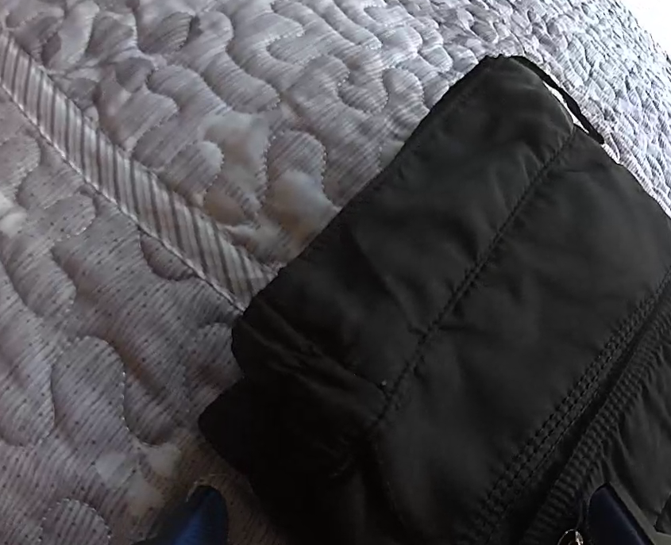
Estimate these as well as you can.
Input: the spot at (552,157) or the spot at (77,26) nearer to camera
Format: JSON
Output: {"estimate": "spot at (552,157)"}
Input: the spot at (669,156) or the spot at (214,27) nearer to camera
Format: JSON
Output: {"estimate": "spot at (214,27)"}
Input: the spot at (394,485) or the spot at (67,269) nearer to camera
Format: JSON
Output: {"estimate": "spot at (394,485)"}
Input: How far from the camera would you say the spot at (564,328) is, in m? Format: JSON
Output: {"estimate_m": 0.119}
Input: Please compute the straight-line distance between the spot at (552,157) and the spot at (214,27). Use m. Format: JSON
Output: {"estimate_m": 0.137}
